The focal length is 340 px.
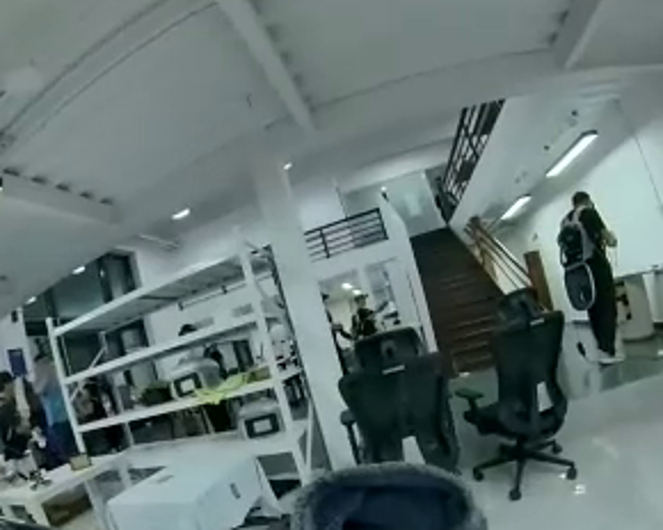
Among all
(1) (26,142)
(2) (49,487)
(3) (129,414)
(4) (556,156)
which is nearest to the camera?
(2) (49,487)

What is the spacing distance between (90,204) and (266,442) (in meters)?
2.434

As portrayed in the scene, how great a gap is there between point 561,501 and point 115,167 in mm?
3659

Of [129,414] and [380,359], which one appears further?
[129,414]

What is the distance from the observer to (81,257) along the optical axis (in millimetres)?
3257

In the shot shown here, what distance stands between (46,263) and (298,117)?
302.1cm

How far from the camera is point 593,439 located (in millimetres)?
1855

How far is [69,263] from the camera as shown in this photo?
3277 millimetres

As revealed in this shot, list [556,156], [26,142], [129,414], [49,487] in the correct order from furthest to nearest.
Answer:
[556,156]
[129,414]
[26,142]
[49,487]

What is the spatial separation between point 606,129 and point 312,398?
4.414 metres

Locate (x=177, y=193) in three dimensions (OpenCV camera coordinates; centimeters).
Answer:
(-127.3, -64.2, 283.3)

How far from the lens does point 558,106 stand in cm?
334.2

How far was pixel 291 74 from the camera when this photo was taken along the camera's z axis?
7.335 ft

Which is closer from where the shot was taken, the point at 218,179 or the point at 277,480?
the point at 277,480

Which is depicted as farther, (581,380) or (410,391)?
(581,380)

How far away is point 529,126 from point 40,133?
14.765ft

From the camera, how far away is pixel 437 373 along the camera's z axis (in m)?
1.495

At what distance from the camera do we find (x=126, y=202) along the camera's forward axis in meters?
2.876

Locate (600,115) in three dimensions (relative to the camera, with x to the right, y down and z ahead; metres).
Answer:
(3.057, -1.899, 3.524)

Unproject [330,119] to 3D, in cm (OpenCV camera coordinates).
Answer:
(-0.4, -110.5, 266.4)

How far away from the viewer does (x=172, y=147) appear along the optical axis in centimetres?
254.9

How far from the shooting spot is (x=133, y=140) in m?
2.284

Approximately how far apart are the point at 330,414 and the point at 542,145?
427.0 cm
